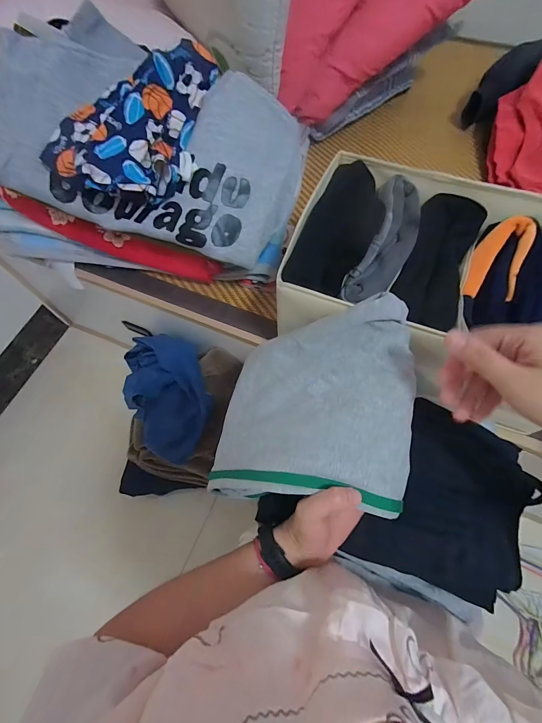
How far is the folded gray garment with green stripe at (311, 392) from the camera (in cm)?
35.0
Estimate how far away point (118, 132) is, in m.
0.425
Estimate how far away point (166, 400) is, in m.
0.591
